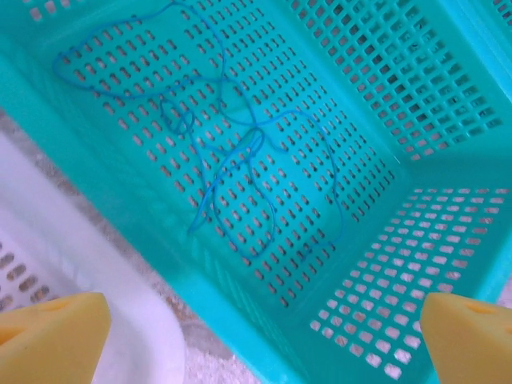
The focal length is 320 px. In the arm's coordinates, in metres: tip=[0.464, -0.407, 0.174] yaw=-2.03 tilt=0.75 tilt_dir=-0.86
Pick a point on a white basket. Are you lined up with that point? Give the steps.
White basket: pixel (46, 240)
Spot straight below the gripper: (228, 297)
Error right in the image ≈ -0.071 m
Error up in the image ≈ 0.023 m
Image right, in the arm's axes = (cos(yaw), sin(yaw)) = (cos(-2.03), sin(-2.03)) = (-0.443, -0.896)
Image up, in the arm's axes = (-sin(yaw), cos(yaw)) = (0.896, -0.443)
Move = error right × image right + error up × image up = -0.071 × (-0.443, -0.896) + 0.023 × (0.896, -0.443) = (0.052, 0.053) m
Target = tip + move = (0.464, -0.407) + (0.052, 0.053) = (0.516, -0.354) m
Distance to move = √(0.052² + 0.053²) = 0.074 m
Lined up (within 0.02 m)? 0.074 ≥ 0.02, so no
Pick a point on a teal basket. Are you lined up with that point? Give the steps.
Teal basket: pixel (404, 82)
Spot straight below the gripper: (228, 297)
Error right in the image ≈ 0.159 m
Error up in the image ≈ 0.164 m
Image right, in the arm's axes = (cos(yaw), sin(yaw)) = (cos(-2.03), sin(-2.03)) = (-0.443, -0.896)
Image up, in the arm's axes = (-sin(yaw), cos(yaw)) = (0.896, -0.443)
Move = error right × image right + error up × image up = 0.159 × (-0.443, -0.896) + 0.164 × (0.896, -0.443) = (0.077, -0.215) m
Target = tip + move = (0.464, -0.407) + (0.077, -0.215) = (0.541, -0.622) m
Distance to move = √(0.077² + (-0.215)²) = 0.228 m
Lined up (within 0.02 m)? 0.228 ≥ 0.02, so no
